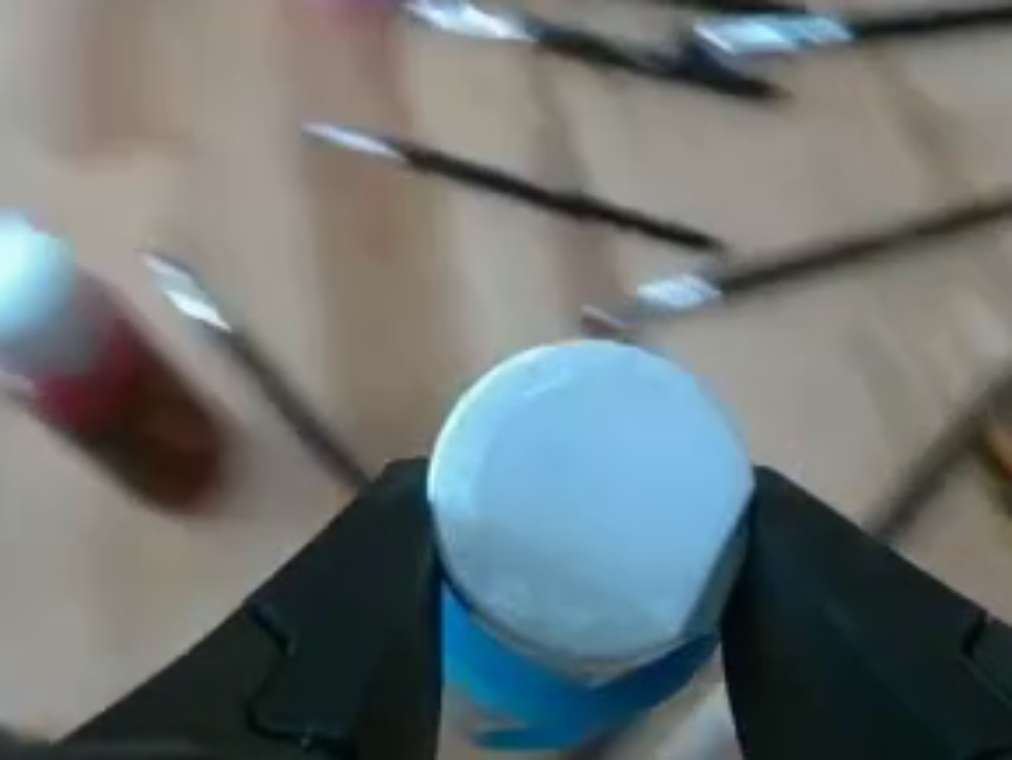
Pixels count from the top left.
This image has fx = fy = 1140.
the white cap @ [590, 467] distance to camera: 9 cm
